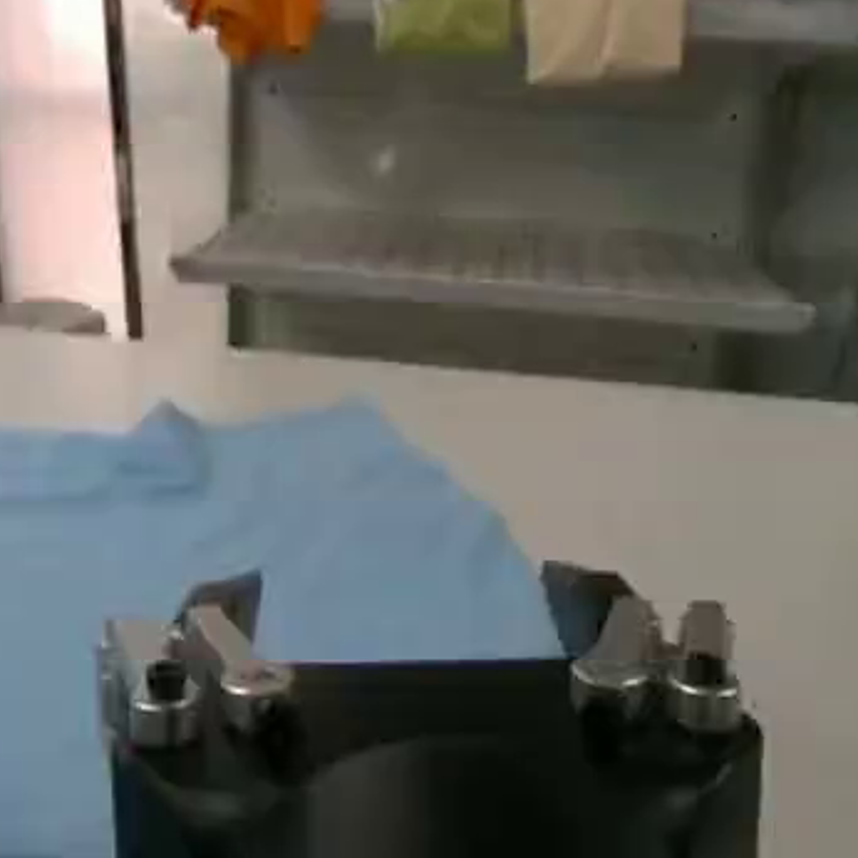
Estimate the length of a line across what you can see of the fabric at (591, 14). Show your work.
True size ≈ 19.0 cm
Edge pixels: (526, 14), (685, 14)
Apparent size = 685 - 526 = 159 px
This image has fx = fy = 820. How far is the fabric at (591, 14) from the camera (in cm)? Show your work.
Depth = focal length × true size / apparent size = 820 × 19.0 / 159 = 98.0 cm
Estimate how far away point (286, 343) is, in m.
1.58
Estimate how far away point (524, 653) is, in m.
0.33
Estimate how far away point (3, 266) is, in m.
1.91
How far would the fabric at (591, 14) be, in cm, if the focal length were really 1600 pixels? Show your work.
Depth = focal length × true size / apparent size = 1600 × 19.0 / 159 = 191.2 cm
